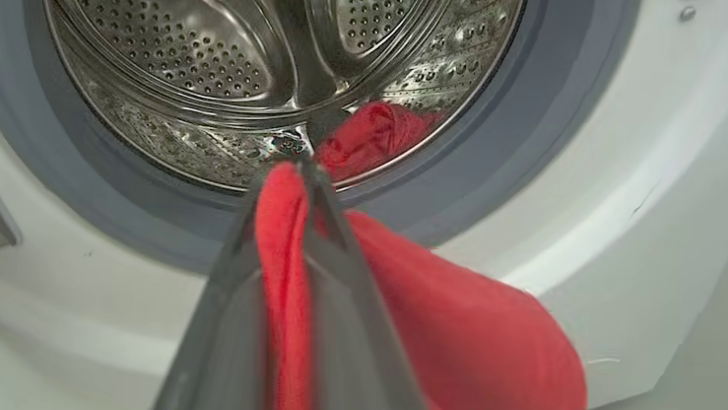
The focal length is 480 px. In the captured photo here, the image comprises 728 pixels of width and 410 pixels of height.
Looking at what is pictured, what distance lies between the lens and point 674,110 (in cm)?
33.1

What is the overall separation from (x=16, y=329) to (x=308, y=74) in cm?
48.6

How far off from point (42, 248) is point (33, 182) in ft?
0.16

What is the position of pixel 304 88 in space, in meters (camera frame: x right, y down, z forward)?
(-0.085, -0.167, 0.682)

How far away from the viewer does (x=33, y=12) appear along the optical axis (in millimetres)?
198

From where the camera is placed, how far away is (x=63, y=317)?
305 mm

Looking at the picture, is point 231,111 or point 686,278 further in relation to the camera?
point 231,111

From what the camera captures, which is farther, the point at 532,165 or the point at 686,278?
the point at 686,278

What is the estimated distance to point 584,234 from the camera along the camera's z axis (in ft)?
1.24

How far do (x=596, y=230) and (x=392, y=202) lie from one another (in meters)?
0.15

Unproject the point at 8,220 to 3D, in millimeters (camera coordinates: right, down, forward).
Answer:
(-199, 10, 251)

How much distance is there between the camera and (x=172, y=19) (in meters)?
0.57

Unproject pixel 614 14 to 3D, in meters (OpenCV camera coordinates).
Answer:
(0.135, -0.104, 0.271)

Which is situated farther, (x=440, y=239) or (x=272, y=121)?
(x=272, y=121)

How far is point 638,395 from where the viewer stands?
1.997ft

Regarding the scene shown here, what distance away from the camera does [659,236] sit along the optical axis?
38.5 centimetres

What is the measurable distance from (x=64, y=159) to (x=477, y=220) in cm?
26.3

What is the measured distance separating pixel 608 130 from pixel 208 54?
480 mm

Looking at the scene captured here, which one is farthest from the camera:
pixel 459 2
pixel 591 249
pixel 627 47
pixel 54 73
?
pixel 459 2

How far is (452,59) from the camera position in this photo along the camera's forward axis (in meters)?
0.60

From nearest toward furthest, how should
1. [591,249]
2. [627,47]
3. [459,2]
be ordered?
[627,47] → [591,249] → [459,2]

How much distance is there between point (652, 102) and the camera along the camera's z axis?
1.067ft

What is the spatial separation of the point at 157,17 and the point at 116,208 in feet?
1.29
